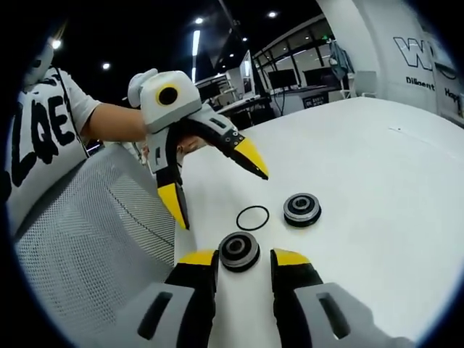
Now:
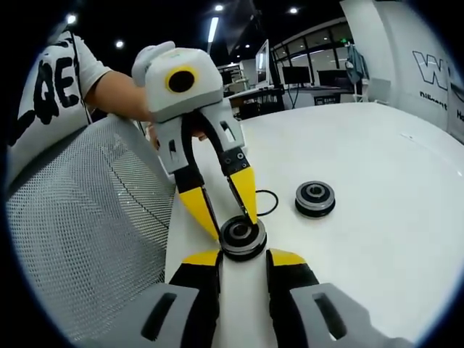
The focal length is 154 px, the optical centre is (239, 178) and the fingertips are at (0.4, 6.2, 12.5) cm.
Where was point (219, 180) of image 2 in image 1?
[212, 198]
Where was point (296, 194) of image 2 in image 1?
[284, 208]
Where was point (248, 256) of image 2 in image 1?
[244, 267]
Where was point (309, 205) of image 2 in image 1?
[296, 217]
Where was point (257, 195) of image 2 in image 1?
[248, 211]
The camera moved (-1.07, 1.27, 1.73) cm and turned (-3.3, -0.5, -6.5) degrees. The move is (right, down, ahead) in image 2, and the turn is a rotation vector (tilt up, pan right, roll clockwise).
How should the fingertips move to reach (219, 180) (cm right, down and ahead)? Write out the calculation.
Match in image 1: (212, 198)
Lens distortion: small
Corrected for the turn = (212, 198) rotated by (3.3, 0.5, 6.5) degrees = (212, 186)
Shift in x = 212 - 219 = -7 px, too small to triangulate
Estimated depth ≈ 24.5 cm
Right of the camera = (x - centre x) · depth / focal length = (219 - 239) · 24.5 / 154 = -3.2 cm
Down from the camera = (y - centre y) · depth / focal length = (180 - 178) · 24.5 / 154 = 0.3 cm
Offset = (right, down, depth) - fingertips = (-3.2, 0.3, 24.5) - (0.4, 6.2, 12.5) = (-3.6, -5.9, 12.0) cm
Would the fingertips close on that exact spot? no
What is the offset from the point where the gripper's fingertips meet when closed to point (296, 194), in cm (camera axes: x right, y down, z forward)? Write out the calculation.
Match in image 1: (284, 208)
Lens distortion: too large to triangulate
Estimated depth ≈ 15.1 cm
Right of the camera ≈ 5.9 cm
Down from the camera ≈ 1.7 cm
Offset = (right, down, depth) - fingertips = (5.9, 1.7, 15.1) - (0.4, 6.2, 12.5) = (5.5, -4.5, 2.6) cm
Would the fingertips close on that exact spot? no
